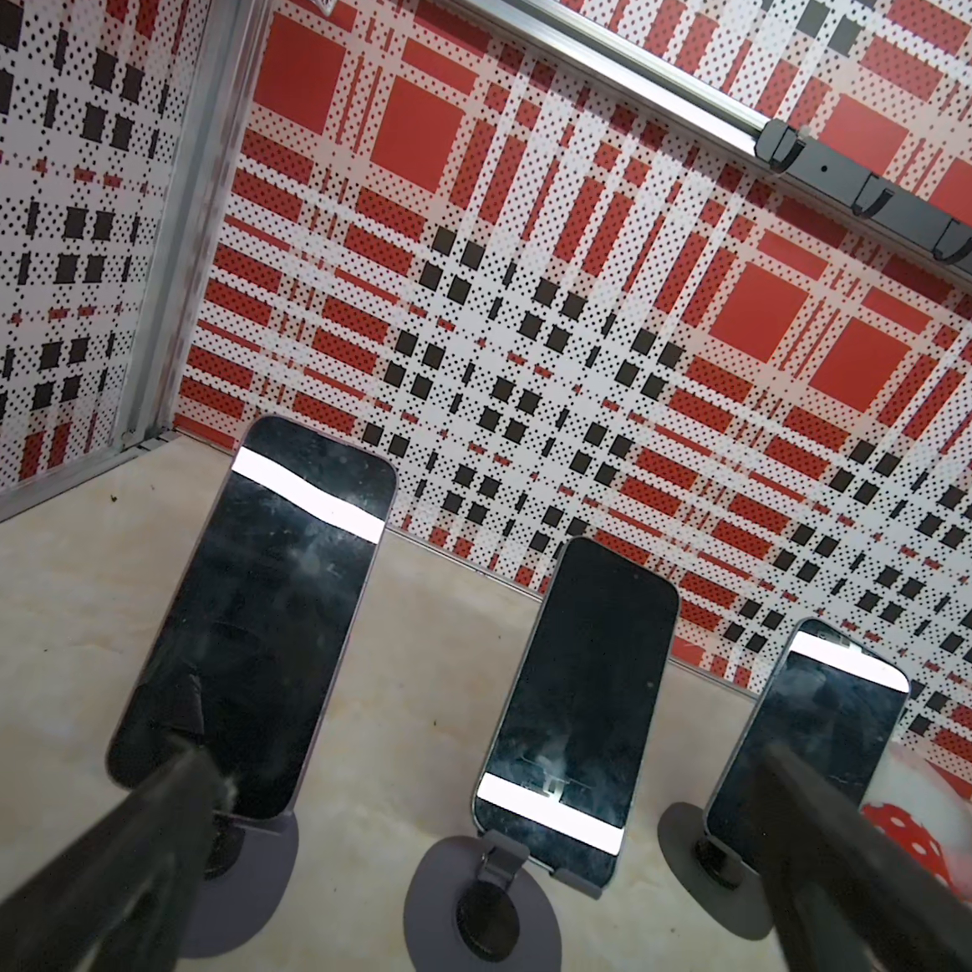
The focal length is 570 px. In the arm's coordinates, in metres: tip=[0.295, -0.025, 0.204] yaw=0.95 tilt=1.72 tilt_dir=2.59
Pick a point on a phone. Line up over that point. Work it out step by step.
Phone: at (556, 786)
Spot straight below the gripper: below the image
Offset right in the image ≈ 0.090 m
Offset up in the image ≈ 0.135 m
Image right, in the arm's axes = (cos(yaw), sin(yaw)) = (cos(0.95), sin(0.95)) = (0.582, 0.813)
Image up, in the arm's axes = (-sin(yaw), cos(yaw)) = (-0.813, 0.582)
Move = offset right × image right + offset up × image up = 0.090 × (0.582, 0.813) + 0.135 × (-0.813, 0.582) = (-0.057, 0.152) m
Target = tip + move = (0.295, -0.025) + (-0.057, 0.152) = (0.238, 0.127) m
Distance to move = √((-0.057)² + 0.152²) = 0.162 m
Lined up already (within 0.02 m)? 0.162 ≥ 0.02, so no
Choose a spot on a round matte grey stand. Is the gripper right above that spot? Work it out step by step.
Round matte grey stand: at (740, 911)
Spot straight below the gripper: below the image
Offset right in the image ≈ 0.271 m
Offset up in the image ≈ 0.188 m
Image right, in the arm's axes = (cos(yaw), sin(yaw)) = (cos(0.95), sin(0.95)) = (0.582, 0.813)
Image up, in the arm's axes = (-sin(yaw), cos(yaw)) = (-0.813, 0.582)
Move = offset right × image right + offset up × image up = 0.271 × (0.582, 0.813) + 0.188 × (-0.813, 0.582) = (0.005, 0.330) m
Target = tip + move = (0.295, -0.025) + (0.005, 0.330) = (0.300, 0.305) m
Distance to move = √(0.005² + 0.330²) = 0.330 m
Lined up (within 0.02 m)? 0.330 ≥ 0.02, so no
